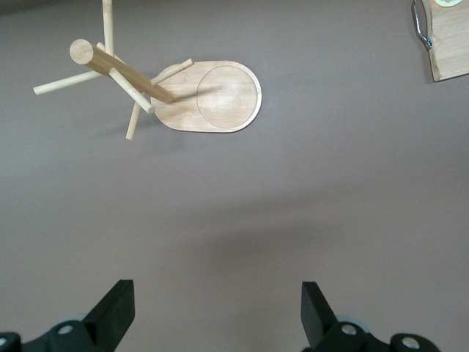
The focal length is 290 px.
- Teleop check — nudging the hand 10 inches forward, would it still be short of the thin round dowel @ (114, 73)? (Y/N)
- N
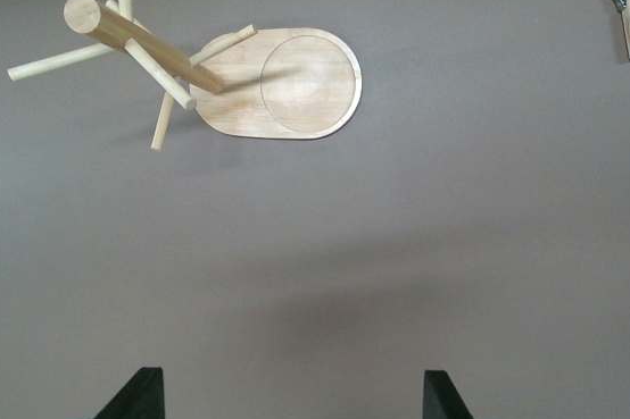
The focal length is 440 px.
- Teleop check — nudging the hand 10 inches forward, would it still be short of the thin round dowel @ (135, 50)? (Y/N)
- N
